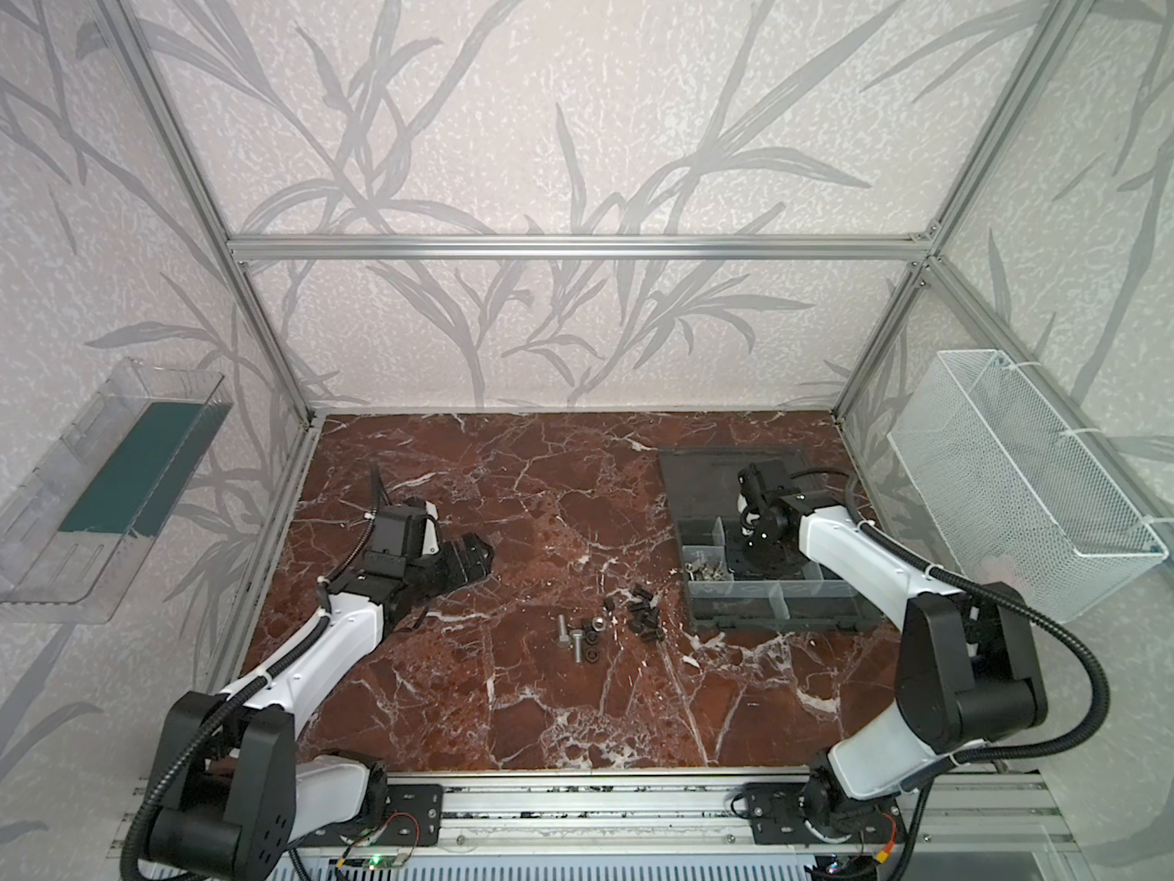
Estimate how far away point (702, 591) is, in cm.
95.3
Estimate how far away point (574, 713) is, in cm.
84.4
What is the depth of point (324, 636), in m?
0.538
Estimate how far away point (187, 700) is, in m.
0.438
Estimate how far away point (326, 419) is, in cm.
123.3
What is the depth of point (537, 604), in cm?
95.4
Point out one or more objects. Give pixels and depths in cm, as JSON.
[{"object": "black socket screw", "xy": [644, 614], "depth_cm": 93.2}, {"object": "silver wing nut in box", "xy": [701, 569], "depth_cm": 96.4}, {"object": "pile of screws and nuts", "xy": [584, 647], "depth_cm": 89.4}, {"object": "aluminium base rail", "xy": [542, 806], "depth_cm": 77.4}]
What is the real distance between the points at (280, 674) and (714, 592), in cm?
69.2
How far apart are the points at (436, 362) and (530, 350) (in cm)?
20.0
